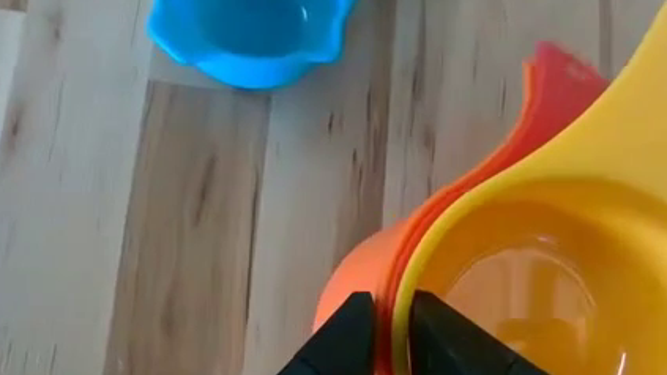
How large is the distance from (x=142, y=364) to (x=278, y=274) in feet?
0.174

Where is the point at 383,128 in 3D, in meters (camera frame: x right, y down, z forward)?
(0.019, -0.022, 0.195)

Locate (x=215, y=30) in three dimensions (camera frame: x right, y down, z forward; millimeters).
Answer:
(-37, -49, 164)

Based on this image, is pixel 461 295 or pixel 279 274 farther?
pixel 279 274

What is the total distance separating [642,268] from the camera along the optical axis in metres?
0.123

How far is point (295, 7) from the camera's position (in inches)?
7.21

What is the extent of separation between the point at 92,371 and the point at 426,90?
6.10 inches

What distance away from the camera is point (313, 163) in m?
0.188

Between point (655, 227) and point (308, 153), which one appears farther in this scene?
point (308, 153)

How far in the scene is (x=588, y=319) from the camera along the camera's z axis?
13.0 cm

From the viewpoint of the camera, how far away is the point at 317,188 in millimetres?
186

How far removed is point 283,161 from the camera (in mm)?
187

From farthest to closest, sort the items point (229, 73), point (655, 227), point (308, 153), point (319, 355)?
point (308, 153)
point (229, 73)
point (655, 227)
point (319, 355)

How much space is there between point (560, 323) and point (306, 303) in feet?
0.274

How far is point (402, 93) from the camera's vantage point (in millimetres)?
200

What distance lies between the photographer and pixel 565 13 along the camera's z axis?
0.719 feet

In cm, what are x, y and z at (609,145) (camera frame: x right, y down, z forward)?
(6.1, -0.9, 11.2)

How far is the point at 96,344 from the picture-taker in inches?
6.46

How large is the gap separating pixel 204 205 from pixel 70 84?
0.207 feet

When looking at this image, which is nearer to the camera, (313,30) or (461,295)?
(461,295)

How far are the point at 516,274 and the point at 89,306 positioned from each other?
13.4cm

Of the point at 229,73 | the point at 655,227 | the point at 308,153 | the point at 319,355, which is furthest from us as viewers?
the point at 308,153

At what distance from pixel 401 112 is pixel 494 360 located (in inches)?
5.40
